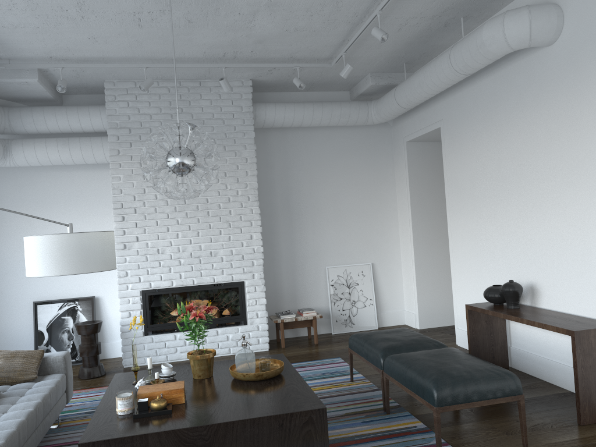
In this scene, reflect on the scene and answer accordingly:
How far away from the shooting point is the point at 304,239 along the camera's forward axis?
22.4ft

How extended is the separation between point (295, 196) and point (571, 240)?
11.8ft

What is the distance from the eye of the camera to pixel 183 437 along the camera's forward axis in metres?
2.72

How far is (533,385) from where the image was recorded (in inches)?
166

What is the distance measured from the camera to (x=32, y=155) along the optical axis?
5.72m

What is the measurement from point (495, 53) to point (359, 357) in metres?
2.72

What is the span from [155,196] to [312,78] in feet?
7.74

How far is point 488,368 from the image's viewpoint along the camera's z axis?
321 centimetres

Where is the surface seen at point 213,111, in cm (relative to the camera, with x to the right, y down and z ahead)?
(-98, -131, 602)

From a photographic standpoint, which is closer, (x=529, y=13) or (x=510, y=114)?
(x=529, y=13)

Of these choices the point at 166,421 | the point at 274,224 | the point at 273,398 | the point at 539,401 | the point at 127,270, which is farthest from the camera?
the point at 274,224

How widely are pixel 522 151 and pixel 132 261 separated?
415 cm

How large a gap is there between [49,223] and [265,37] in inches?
136

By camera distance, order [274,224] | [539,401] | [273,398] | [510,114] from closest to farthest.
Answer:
[273,398], [539,401], [510,114], [274,224]

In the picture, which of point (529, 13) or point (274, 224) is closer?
point (529, 13)

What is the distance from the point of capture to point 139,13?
13.6 ft

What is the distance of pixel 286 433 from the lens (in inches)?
112

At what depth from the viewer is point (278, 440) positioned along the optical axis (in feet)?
9.26

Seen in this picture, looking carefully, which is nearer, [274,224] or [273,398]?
[273,398]

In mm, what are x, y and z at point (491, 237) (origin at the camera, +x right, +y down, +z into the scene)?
(1859, 137, 4958)

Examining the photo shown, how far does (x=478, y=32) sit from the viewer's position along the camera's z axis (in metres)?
4.19

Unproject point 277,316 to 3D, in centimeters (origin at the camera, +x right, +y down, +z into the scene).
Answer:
(-26, 116, 646)

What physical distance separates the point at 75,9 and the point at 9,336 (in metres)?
3.99
